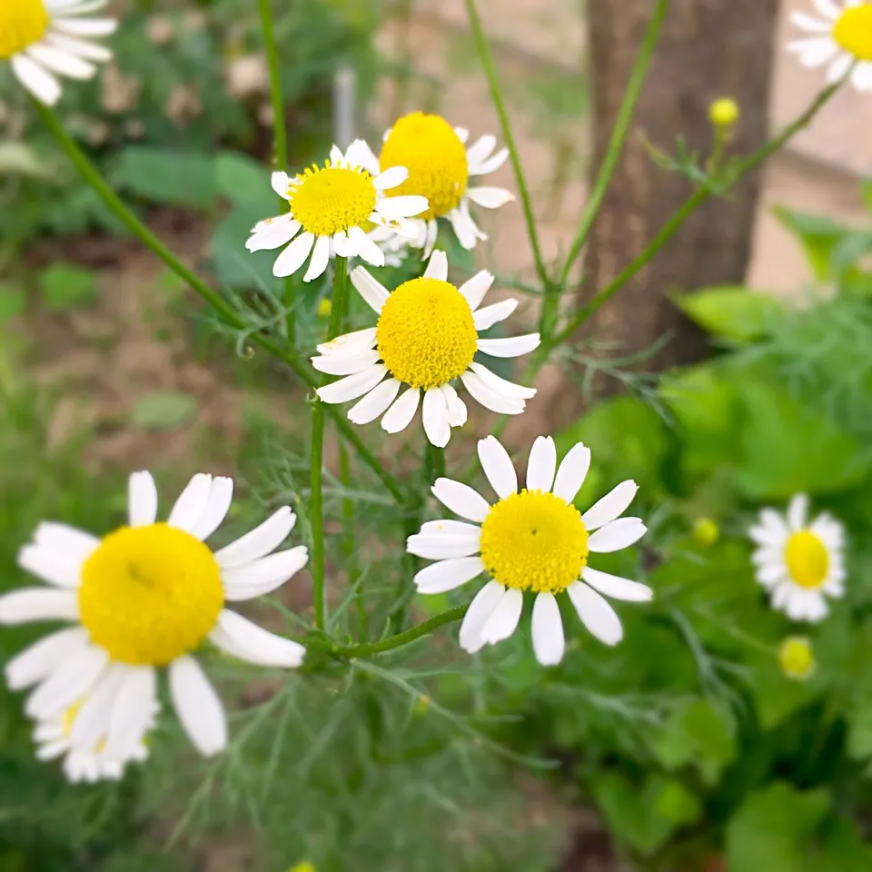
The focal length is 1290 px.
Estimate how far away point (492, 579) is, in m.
0.094
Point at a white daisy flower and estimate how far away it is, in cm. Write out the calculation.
Location: (530, 549)
Edge pixels: (411, 536), (650, 589)
Size in pixels = sqrt((650 - 411)^2 + (589 - 536)^2) = 245 px
True size ≈ 1.8 cm
Distance = focal length * true size / size in pixels = 1290 * 1.8 / 245 = 9.5 cm
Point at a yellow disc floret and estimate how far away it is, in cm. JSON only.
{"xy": [150, 593], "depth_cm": 8.3}
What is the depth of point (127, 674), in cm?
8.4
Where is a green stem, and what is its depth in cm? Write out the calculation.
Location: (210, 293)
Edge pixels: (33, 103), (406, 503)
Size in pixels = sqrt((406 - 33)^2 + (503 - 103)^2) = 547 px
True size ≈ 4.7 cm
Distance = focal length * true size / size in pixels = 1290 * 4.7 / 547 = 11.1 cm
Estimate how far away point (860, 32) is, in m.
0.128
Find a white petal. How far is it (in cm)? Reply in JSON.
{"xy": [198, 707], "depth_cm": 8.5}
